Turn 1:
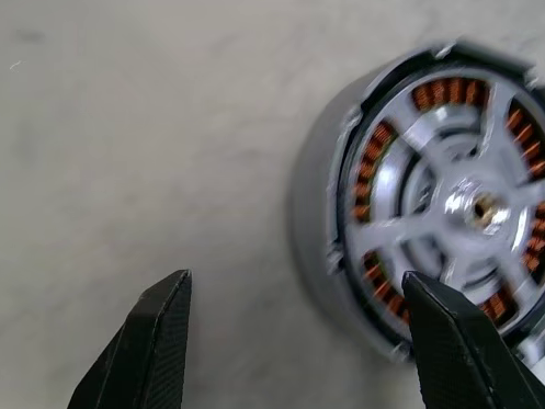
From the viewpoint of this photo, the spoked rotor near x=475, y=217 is 0.12 m away.
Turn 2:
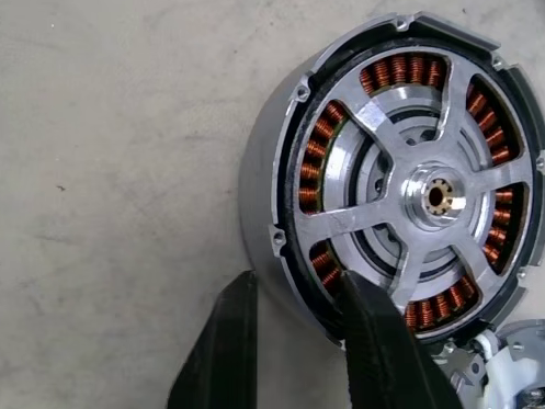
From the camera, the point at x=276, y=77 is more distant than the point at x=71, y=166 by 0.02 m.
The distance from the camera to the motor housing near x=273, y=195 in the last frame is 0.10 m.
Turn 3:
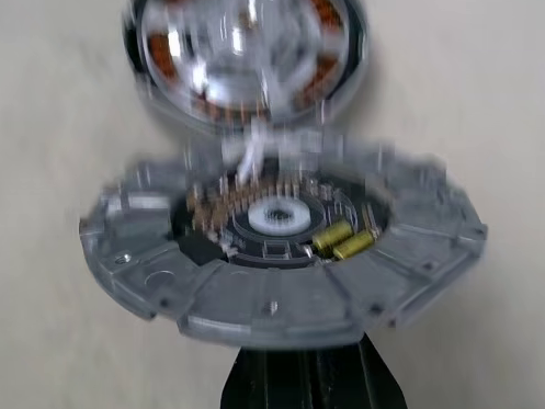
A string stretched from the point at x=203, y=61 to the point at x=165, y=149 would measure 0.04 m.
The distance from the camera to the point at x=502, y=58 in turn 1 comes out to 0.12 m.
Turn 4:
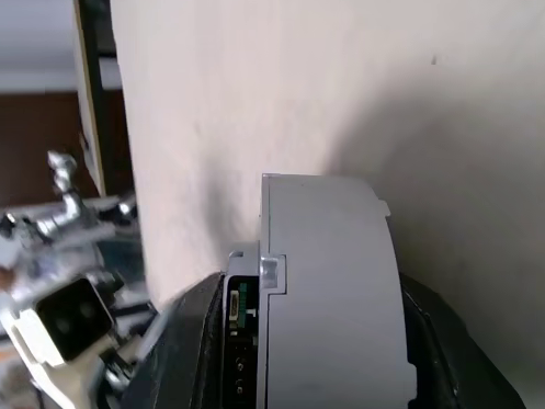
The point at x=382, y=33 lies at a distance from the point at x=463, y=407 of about 0.09 m.
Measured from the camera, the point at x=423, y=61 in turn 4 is 0.10 m away.
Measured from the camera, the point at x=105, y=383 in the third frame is 0.13 m away.
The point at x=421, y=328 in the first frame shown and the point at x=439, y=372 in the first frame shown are 0.01 m apart.
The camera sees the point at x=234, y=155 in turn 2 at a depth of 0.12 m.
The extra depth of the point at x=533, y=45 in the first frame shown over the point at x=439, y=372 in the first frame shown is 0.08 m.
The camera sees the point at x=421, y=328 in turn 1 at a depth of 0.09 m.
